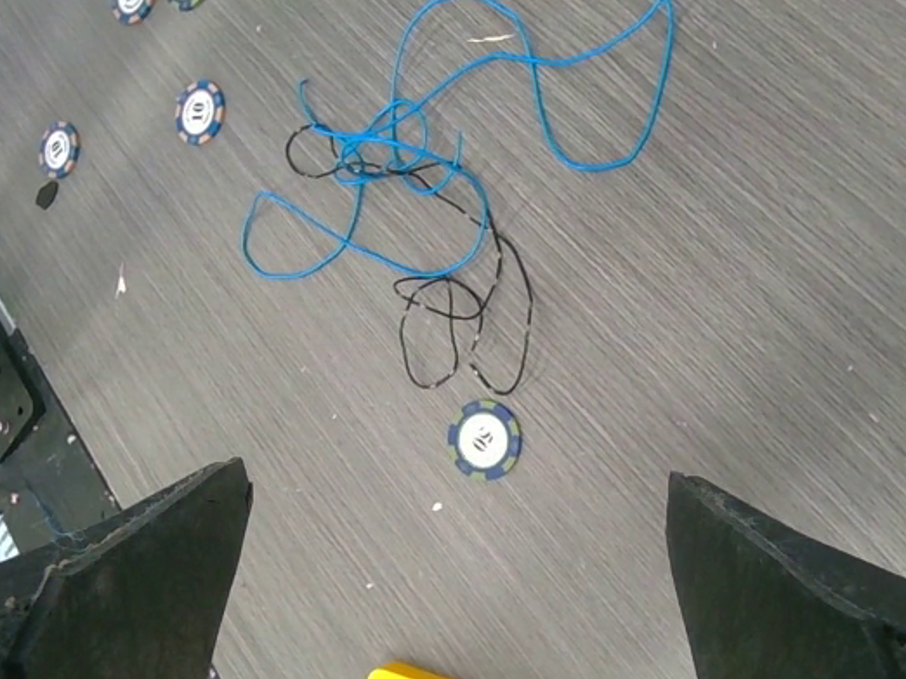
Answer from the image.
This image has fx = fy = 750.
Q: Counting pixel columns from the left edge, does the blue-rimmed chip at (486, 441) sit in a lower-numbered column than the poker chip at (200, 103)?
(A) yes
(B) no
A: (B) no
Q: Spin the picture half a turn in its own plane. Which side of the blue-rimmed chip at (486, 441) is the poker chip at (200, 103) on then, left or right?
(A) left
(B) right
A: (B) right
